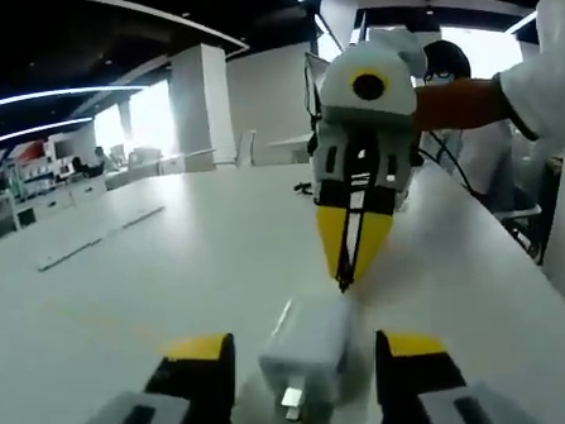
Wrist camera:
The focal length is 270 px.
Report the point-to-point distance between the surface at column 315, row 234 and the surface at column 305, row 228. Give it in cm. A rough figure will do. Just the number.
2

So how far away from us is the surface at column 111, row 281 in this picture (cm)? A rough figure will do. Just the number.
24

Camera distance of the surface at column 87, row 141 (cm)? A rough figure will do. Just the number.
565

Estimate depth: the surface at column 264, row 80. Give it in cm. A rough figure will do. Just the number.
510

